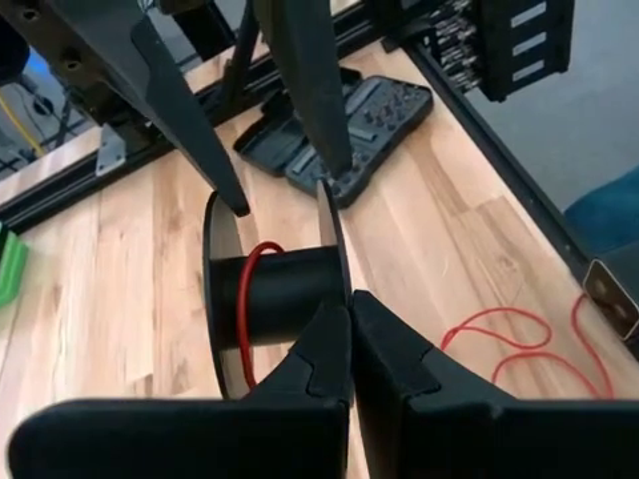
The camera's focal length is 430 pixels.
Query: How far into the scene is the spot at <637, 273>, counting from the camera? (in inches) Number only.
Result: 9.7
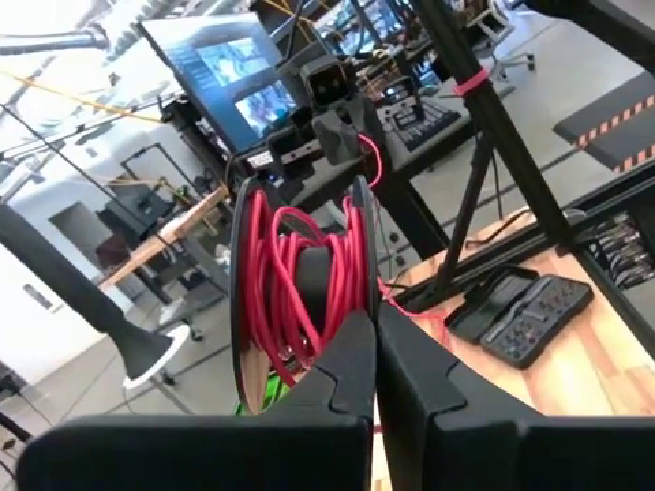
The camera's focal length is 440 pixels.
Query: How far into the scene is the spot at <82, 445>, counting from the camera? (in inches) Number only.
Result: 1.4
